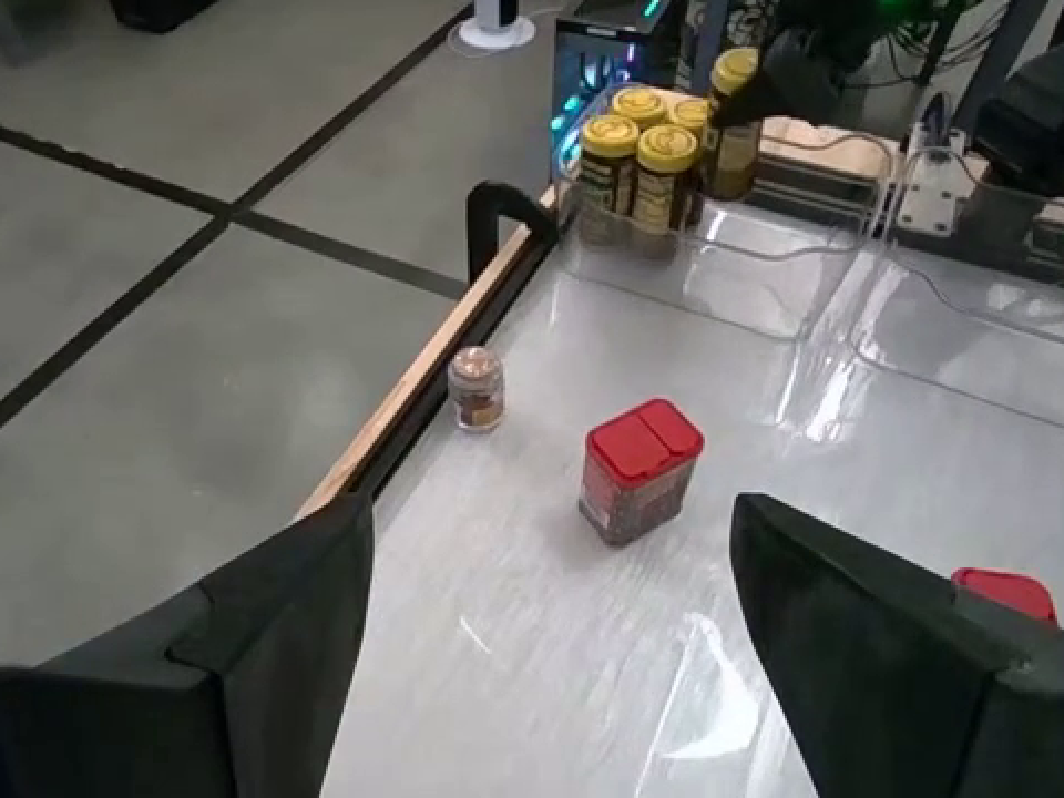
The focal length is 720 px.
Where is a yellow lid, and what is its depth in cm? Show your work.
Pixel: (670, 142)
Edges: (639, 148), (697, 148)
Size in pixels = 697 - 639 = 58 px
True size ≈ 4.6 cm
Distance from the camera = focal length · true size / size in pixels = 720 · 4.6 / 58 = 57.1 cm
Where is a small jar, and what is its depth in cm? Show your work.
Pixel: (477, 369)
Edges: (476, 346), (476, 431)
Size in pixels = 431 - 346 = 85 px
True size ≈ 6.6 cm
Distance from the camera = focal length · true size / size in pixels = 720 · 6.6 / 85 = 55.9 cm
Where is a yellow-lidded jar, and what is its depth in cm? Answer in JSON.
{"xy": [635, 103], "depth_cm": 63.2}
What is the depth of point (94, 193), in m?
2.270
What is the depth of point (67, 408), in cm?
171.1
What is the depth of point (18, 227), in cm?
216.9
